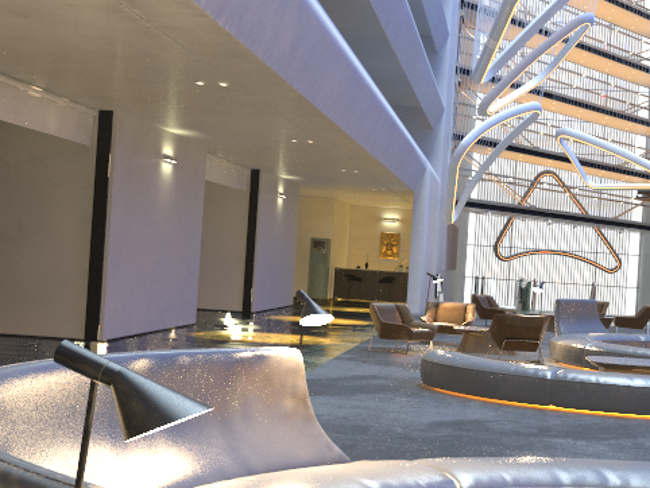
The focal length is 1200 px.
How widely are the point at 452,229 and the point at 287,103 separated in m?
35.7

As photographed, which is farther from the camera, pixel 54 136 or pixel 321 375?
pixel 54 136

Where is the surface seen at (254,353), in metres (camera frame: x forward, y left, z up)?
(6.15, 0.36, -0.56)

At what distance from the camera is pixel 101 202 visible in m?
18.1

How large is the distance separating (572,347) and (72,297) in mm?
7534

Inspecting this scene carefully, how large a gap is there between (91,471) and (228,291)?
78.7ft

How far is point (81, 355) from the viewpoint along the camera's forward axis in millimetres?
2367

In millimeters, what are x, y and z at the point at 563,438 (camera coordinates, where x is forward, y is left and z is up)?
(10371, -2094, -1719)

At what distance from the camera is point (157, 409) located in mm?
2278

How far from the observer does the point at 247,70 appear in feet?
43.6

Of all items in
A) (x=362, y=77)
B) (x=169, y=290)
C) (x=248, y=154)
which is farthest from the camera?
(x=248, y=154)

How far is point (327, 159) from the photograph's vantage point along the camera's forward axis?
24.8 metres

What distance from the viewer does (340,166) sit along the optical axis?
26.4m

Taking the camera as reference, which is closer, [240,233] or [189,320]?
[189,320]

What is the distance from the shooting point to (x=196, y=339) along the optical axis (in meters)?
19.7

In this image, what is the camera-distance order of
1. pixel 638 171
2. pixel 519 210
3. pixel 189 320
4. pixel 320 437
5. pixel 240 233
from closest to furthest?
pixel 320 437
pixel 189 320
pixel 240 233
pixel 519 210
pixel 638 171

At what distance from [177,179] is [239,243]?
7456 millimetres

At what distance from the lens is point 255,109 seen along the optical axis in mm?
16901

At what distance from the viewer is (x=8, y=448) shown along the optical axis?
446 cm

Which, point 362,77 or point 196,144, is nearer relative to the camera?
point 362,77

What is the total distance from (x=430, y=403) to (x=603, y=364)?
9.65ft

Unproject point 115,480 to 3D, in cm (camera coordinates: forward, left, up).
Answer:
(512, 87, -99)

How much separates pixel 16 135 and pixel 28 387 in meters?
14.2
